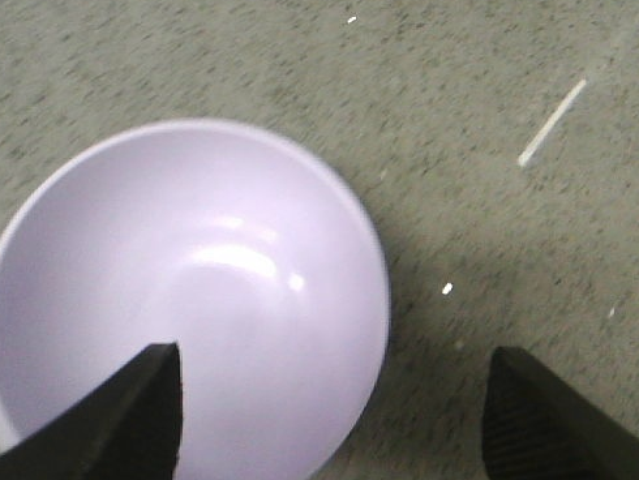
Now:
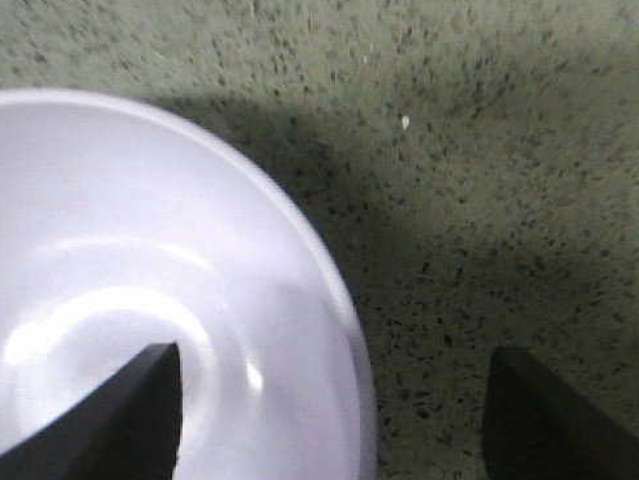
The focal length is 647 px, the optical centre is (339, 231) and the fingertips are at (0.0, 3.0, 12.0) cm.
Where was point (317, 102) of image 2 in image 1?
[331, 158]
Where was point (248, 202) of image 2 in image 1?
[312, 190]
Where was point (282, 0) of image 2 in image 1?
[310, 99]
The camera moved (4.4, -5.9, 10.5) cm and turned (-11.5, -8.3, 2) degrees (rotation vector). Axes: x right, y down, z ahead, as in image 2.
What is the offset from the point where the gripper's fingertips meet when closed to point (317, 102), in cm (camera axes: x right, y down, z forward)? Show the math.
Same point in image 1: (331, 158)
Lens distortion: small
With the camera's turn undone = (331, 158) rotated by (11.5, 8.3, -2) degrees = (422, 19)
Disparity in x = 422 − 317 = 105 px
Pixels from centre = 422 − 339 = 83 px
Depth = (focal length × move right − pixels from centre × move ahead) / disparity = (647 × 4.4 − 83 × 10.5) / 105 = (2846.8 − 871.5) / 105 = 1975.3 / 105 = 18.8 cm
Right of the camera = (x − centre x) × depth / focal length = (317 − 339) × 18.8 / 647 = -0.6 cm
Down from the camera = (y − centre y) × depth / focal length = (102 − 231) × 18.8 / 647 = -3.7 cm
From the fingertips = (right, down, depth) − fingertips = (-0.6, -3.7, 18.8) − (0.0, 3.0, 12.0) = (-0.6, -6.7, 6.8) cm
Would the fingertips close on that exact spot? no
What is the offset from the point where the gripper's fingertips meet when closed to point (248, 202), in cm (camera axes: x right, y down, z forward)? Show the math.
Same point in image 1: (312, 190)
Lens distortion: small
With the camera's turn undone = (312, 190) rotated by (11.5, 8.3, -2) degrees = (403, 55)
Disparity in x = 403 − 248 = 155 px
Pixels from centre = 403 − 339 = 64 px
Depth = (focal length × move right − pixels from centre × move ahead) / disparity = (647 × 4.4 − 64 × 10.5) / 155 = (2846.8 − 672) / 155 = 2174.8 / 155 = 14.0 cm
Right of the camera = (x − centre x) × depth / focal length = (248 − 339) × 14.0 / 647 = -2.0 cm
Down from the camera = (y − centre y) × depth / focal length = (202 − 231) × 14.0 / 647 = -0.6 cm
From the fingertips = (right, down, depth) − fingertips = (-2.0, -0.6, 14.0) − (0.0, 3.0, 12.0) = (-2.0, -3.6, 2.0) cm
Would the fingertips close on that exact spot? no
